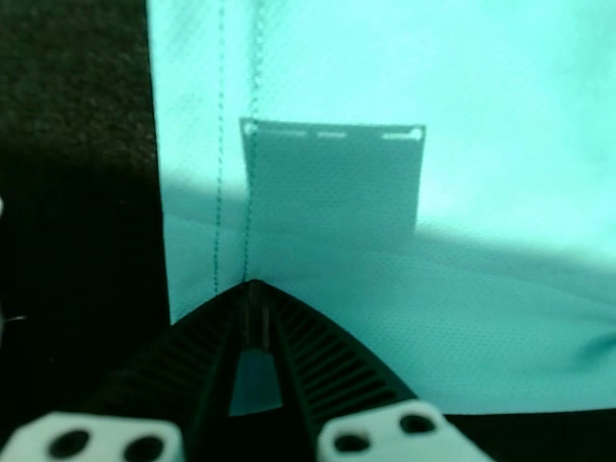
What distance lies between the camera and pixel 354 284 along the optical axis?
13.1cm

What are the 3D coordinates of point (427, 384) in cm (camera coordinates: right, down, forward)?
(4.2, 5.1, 14.1)

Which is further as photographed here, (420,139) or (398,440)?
(420,139)

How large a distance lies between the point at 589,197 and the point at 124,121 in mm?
127

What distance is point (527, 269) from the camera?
132 mm

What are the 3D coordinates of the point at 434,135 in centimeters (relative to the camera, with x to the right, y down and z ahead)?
(3.6, -2.4, 11.6)

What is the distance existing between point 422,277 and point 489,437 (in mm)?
68

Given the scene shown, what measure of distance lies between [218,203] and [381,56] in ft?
0.185

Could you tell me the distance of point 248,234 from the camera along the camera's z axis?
0.407 feet

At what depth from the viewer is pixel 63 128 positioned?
0.349 feet

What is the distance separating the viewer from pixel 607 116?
11.7cm

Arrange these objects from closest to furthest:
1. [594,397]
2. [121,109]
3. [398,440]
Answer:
[398,440] → [121,109] → [594,397]

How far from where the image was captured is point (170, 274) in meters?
0.124

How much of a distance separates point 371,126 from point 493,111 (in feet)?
0.106

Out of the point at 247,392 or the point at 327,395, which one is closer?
the point at 327,395

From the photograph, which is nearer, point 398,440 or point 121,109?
point 398,440

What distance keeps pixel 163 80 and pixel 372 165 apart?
0.057m

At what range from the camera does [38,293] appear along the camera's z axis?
122 mm

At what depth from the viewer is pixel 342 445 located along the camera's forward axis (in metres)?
0.074

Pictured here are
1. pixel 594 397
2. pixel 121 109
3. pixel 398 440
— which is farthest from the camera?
pixel 594 397

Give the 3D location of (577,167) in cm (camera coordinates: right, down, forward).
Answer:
(7.8, -1.6, 12.2)

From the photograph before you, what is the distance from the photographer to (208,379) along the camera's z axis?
0.290ft
